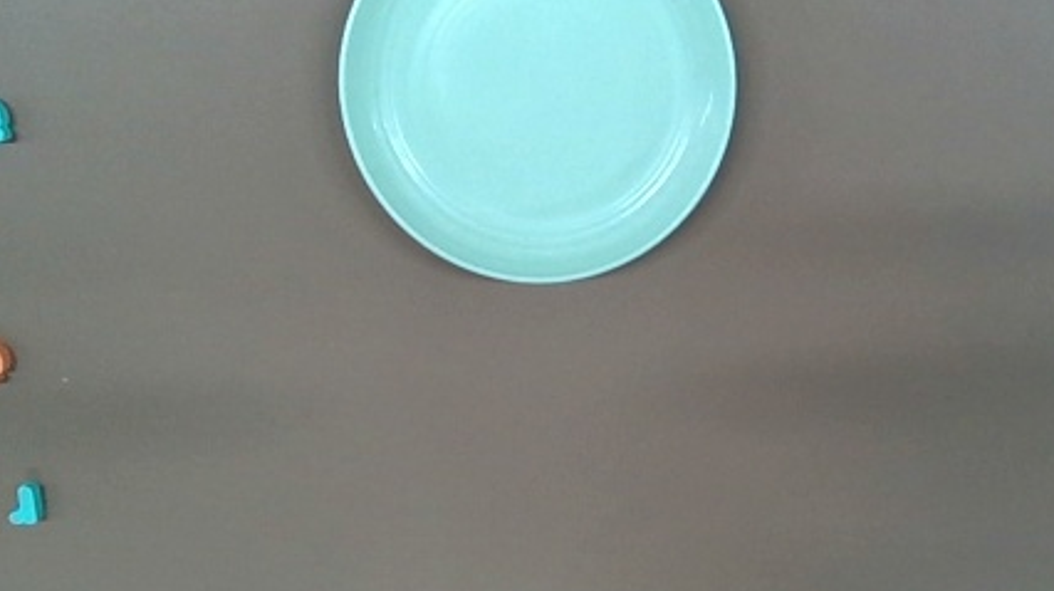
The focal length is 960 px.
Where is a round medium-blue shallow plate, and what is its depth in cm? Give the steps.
Position in the image: (538, 55)
Opposite edges: (340, 82), (733, 82)
Span in the image = 733 - 340 = 393 px
Real span: about 19.7 cm
Depth = focal length * real span / span in the image = 960 * 19.7 / 393 = 48.1 cm
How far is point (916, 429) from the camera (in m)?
0.560
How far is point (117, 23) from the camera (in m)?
0.490
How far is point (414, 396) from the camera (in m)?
0.550
